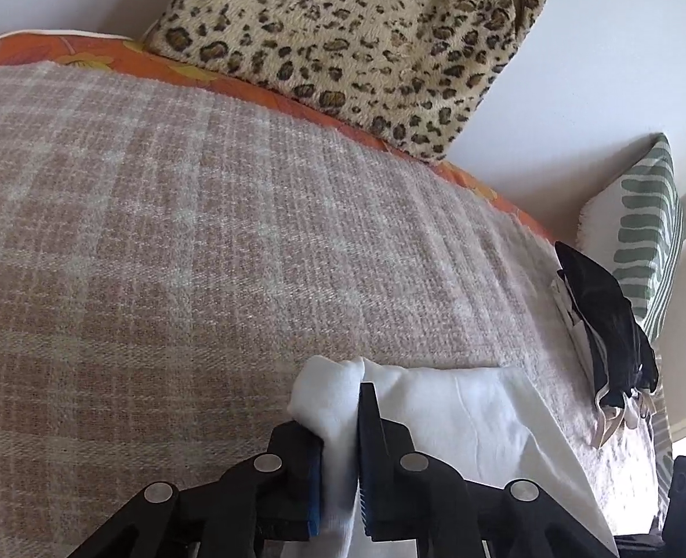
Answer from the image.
Where along the depth axis is point (494,448), counting from the camera?
A. 0.097 m B. 0.177 m
Answer:
B
the depth at the checked blanket at pixel (115,265)?
A. 0.138 m B. 0.277 m C. 0.068 m D. 0.558 m
Answer:
A
Tell me if the leopard-print cushion at pixel (365,25) is beyond 0.5 m from the camera.
A. Yes B. No
Answer:
B
For the white garment at pixel (463,415) and the green-striped cushion at pixel (643,240), whose distance to the camera is larger?
A. the white garment B. the green-striped cushion
Answer:
B
Please tell me the depth of point (68,150) as seen from the camera.
A. 0.298 m B. 0.150 m
Answer:
B
distance from the green-striped cushion at pixel (643,240) to the checked blanket at pixel (115,265)?
A. 2.230 m B. 1.433 m C. 0.921 m
Answer:
C
Point (191,195) to the white garment at pixel (463,415), how far?
A. 0.428 m B. 0.199 m
Answer:
B
